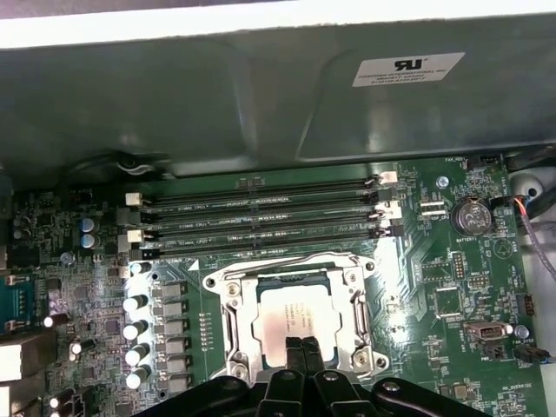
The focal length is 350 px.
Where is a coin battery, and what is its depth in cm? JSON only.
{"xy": [472, 215], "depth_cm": 20.5}
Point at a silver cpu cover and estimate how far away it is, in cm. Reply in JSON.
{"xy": [236, 317], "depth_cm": 19.3}
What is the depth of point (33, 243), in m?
0.20
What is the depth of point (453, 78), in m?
0.12
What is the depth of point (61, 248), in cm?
19.9
